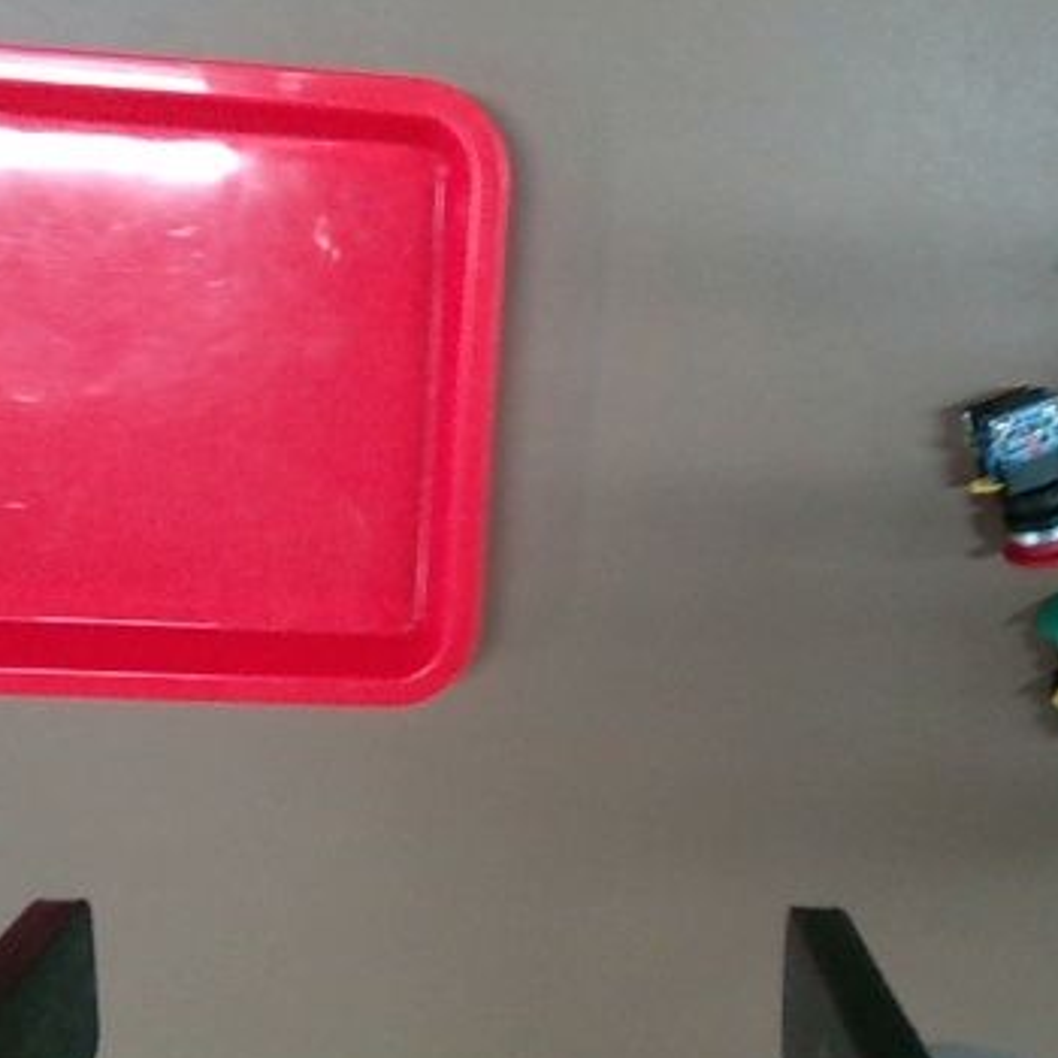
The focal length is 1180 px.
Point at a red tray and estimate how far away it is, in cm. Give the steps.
Position in the image: (71, 370)
Edges: (24, 693), (66, 53)
Size in the image = √((66 − 24)² + (693 − 53)²) = 641 px
Actual size ≈ 26.4 cm
Depth = focal length × actual size / size in the image = 1180 × 26.4 / 641 = 48.6 cm
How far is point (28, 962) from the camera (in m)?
0.131
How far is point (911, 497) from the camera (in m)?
0.552
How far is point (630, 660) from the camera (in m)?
0.563
